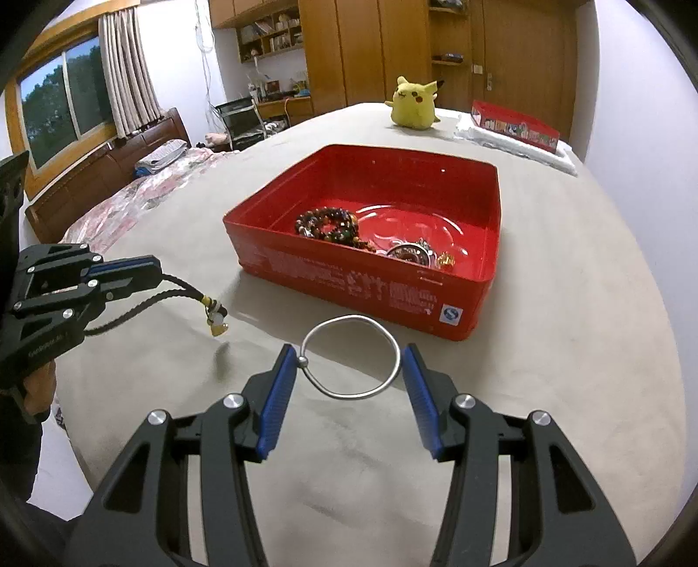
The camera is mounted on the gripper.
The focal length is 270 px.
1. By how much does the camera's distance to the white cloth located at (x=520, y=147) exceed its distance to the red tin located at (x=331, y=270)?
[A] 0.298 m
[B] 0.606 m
[A]
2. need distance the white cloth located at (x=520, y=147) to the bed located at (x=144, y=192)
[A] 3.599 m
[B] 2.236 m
[B]
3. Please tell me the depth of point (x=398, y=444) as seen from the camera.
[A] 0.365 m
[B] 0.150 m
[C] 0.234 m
[B]
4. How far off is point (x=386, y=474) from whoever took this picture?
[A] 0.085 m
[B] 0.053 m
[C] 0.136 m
[C]
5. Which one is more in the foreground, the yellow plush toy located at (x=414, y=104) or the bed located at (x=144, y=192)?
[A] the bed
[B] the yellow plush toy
[B]
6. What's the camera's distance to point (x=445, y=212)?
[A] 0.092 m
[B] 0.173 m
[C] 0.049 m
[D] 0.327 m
[D]
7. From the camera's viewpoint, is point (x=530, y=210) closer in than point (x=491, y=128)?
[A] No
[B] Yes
[B]
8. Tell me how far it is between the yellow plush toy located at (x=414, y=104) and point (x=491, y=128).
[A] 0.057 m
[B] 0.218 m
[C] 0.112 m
[B]
